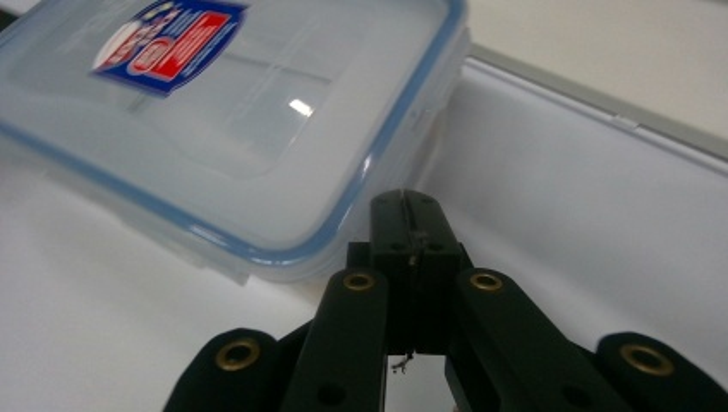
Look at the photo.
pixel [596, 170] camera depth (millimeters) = 163
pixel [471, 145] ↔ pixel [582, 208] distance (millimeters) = 56
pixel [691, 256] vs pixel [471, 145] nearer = pixel [691, 256]
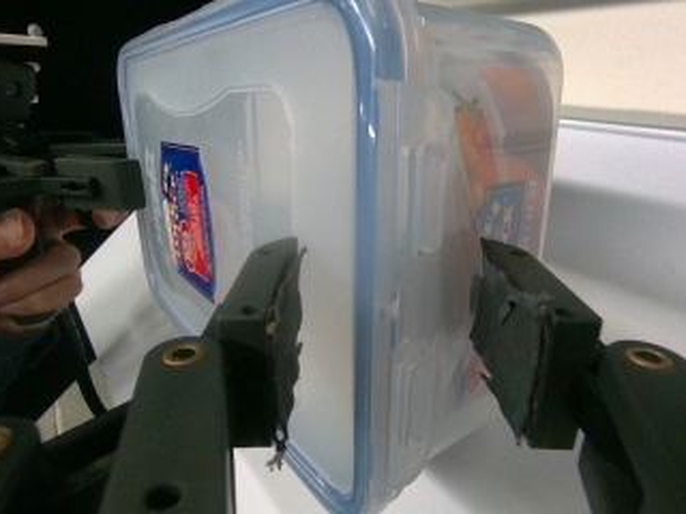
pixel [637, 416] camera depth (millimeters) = 60
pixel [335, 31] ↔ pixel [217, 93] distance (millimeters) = 86
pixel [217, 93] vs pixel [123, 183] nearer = pixel [217, 93]
